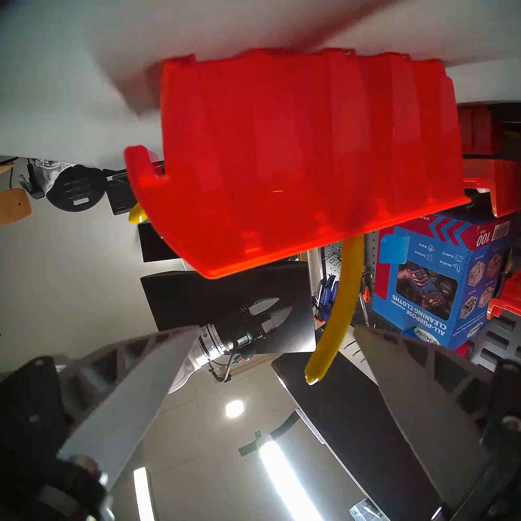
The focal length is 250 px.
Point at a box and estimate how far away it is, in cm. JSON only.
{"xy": [436, 295], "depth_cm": 39.3}
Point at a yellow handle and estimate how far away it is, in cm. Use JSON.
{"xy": [322, 357], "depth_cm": 10.7}
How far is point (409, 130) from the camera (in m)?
0.104
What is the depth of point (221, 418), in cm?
230.1
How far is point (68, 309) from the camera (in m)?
2.335
